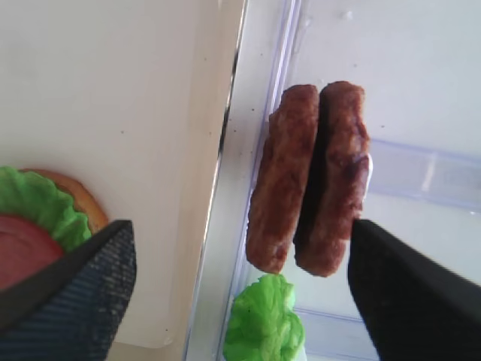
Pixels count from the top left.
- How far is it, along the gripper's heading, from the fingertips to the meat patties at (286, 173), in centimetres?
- ~2.4 cm
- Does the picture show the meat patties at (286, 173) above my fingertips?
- yes
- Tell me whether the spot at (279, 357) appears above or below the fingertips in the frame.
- below
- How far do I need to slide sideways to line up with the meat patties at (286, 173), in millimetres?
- right by 17 mm
